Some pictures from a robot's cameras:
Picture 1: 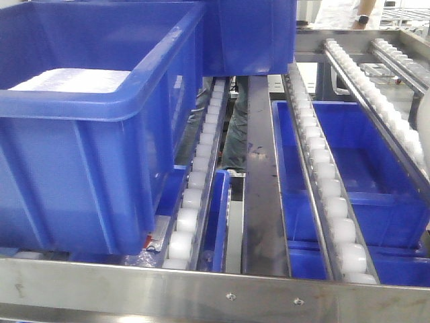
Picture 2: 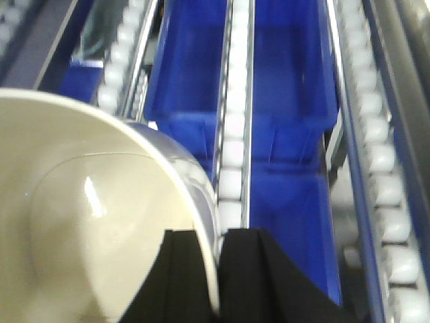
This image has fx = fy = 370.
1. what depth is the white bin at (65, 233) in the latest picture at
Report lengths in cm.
17.3 cm
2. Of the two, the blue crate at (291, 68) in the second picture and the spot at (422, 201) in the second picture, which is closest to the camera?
The spot at (422, 201) in the second picture
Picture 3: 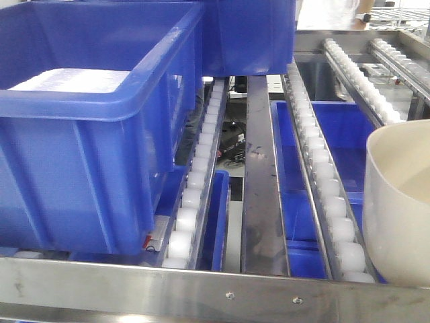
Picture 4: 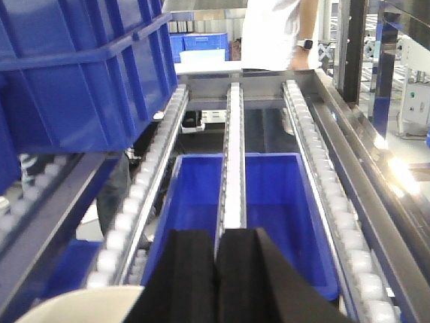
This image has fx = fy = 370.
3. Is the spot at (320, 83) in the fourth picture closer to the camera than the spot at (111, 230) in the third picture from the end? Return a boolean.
False
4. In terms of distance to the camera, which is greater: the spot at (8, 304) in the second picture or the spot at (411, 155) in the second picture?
The spot at (411, 155) in the second picture
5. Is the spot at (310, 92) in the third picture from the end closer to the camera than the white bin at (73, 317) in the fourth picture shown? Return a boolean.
False
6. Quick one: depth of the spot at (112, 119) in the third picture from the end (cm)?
10.9 cm
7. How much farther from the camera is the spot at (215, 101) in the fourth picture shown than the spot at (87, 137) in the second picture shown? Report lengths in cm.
87.7 cm
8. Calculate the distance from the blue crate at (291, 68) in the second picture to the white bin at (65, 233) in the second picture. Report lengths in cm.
82.0 cm
